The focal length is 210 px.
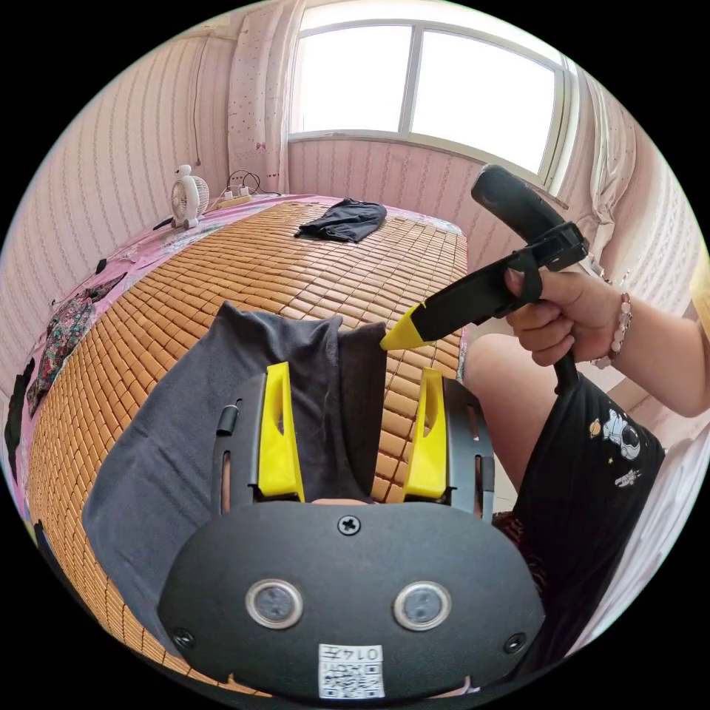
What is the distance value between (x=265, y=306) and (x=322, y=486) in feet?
0.997

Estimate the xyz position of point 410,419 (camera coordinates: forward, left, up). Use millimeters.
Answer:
(238, -63, -69)

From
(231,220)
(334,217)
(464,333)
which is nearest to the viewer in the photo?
(464,333)

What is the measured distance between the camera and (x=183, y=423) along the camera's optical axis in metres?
0.202

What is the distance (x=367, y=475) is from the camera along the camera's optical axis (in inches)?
7.32

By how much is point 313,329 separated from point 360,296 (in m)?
0.130

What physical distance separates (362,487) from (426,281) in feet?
1.379

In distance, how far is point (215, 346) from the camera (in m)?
0.274

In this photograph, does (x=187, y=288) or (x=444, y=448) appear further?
(x=187, y=288)

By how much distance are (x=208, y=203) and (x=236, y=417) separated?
141.0cm

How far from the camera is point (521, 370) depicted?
235 mm

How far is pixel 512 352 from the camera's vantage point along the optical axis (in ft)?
0.852

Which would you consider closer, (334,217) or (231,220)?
(334,217)

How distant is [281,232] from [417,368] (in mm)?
610

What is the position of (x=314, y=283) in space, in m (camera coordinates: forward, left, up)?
(0.392, 0.085, 0.155)

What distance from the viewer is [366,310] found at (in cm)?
35.2

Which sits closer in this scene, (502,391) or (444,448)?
(444,448)

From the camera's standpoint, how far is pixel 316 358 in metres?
0.256

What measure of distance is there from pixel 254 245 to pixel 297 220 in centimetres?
23.6

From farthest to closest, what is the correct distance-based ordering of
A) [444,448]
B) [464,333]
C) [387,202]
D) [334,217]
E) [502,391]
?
[387,202] → [334,217] → [464,333] → [502,391] → [444,448]

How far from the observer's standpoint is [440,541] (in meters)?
0.039

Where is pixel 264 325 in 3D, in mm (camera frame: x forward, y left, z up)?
(274, 131, 52)

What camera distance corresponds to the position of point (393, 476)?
7.77 inches
